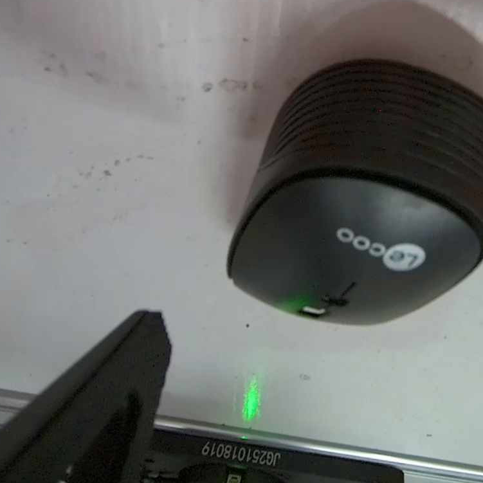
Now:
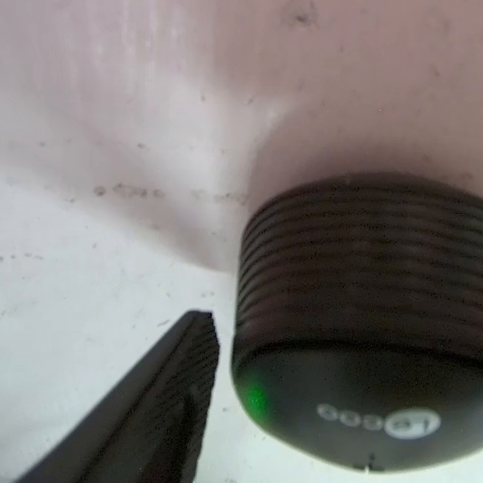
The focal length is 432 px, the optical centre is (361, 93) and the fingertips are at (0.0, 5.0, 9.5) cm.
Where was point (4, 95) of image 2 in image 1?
[132, 1]
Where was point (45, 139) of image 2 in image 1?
[164, 40]
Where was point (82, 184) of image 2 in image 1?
[193, 82]
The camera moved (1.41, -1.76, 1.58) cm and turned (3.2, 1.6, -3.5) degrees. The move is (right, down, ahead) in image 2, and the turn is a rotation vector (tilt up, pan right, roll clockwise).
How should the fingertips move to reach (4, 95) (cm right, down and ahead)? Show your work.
Same point in image 1: (132, 1)
Lens distortion: small
Without the rotation = (132, 1) rotated by (-3.2, -1.6, 3.5) degrees = (124, 11)
Shift in x = 124 - 4 = 120 px
Pixels from centre = 124 - 361 = -237 px
Depth = (focal length · move right - pixels from centre · move ahead) / shift = (432 · 1.41 - (-237) · 1.58) / 120 = (609.12 - (-374.46)) / 120 = 983.58 / 120 = 8.2 cm
Right of the camera = (x - centre x) · depth / focal length = (4 - 361) · 8.2 / 432 = -6.8 cm
Down from the camera = (y - centre y) · depth / focal length = (95 - 93) · 8.2 / 432 = 0.0 cm
From the fingertips = (right, down, depth) - fingertips = (-6.8, 0.0, 8.2) - (0.0, 5.0, 9.5) = (-6.8, -5.0, -1.3) cm
Between the fingers? no
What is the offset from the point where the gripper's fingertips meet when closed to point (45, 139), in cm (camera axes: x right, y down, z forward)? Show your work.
Same point in image 1: (164, 40)
Lens distortion: small
Without the rotation = (164, 40) rotated by (-3.2, -1.6, 3.5) degrees = (153, 51)
Shift in x = 153 - 45 = 108 px
Pixels from centre = 153 - 361 = -208 px
Depth = (focal length · move right - pixels from centre · move ahead) / shift = (432 · 1.41 - (-208) · 1.58) / 108 = (609.12 - (-328.64)) / 108 = 937.76 / 108 = 8.7 cm
Right of the camera = (x - centre x) · depth / focal length = (45 - 361) · 8.7 / 432 = -6.4 cm
Down from the camera = (y - centre y) · depth / focal length = (139 - 93) · 8.7 / 432 = 0.9 cm
From the fingertips = (right, down, depth) - fingertips = (-6.4, 0.9, 8.7) - (0.0, 5.0, 9.5) = (-6.4, -4.1, -0.8) cm
Between the fingers? no
